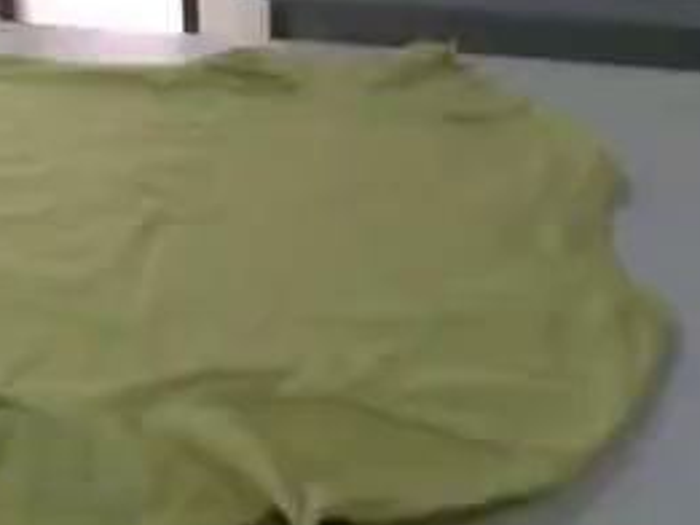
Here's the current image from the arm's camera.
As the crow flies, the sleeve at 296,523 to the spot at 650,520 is 10.8 cm.
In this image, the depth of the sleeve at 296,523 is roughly 25.4 cm.
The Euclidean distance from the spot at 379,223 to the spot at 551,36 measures 113.7 cm.
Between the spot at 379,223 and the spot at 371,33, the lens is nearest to the spot at 379,223.
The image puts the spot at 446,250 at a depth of 41.0 cm.
